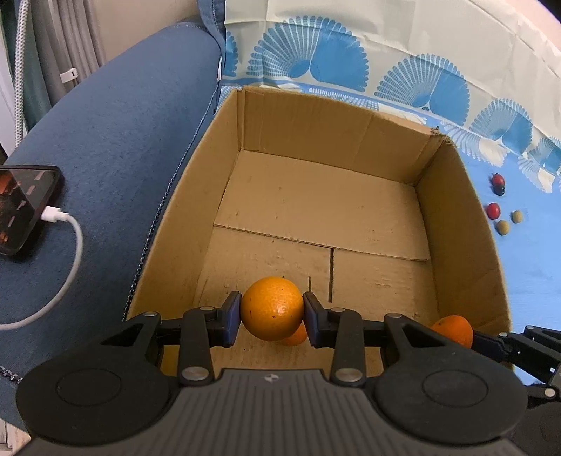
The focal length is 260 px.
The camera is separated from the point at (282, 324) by 12.1 cm.
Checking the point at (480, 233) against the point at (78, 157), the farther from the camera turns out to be the point at (480, 233).
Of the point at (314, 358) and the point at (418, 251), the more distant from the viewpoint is the point at (418, 251).
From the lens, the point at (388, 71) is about 45.7 cm away.
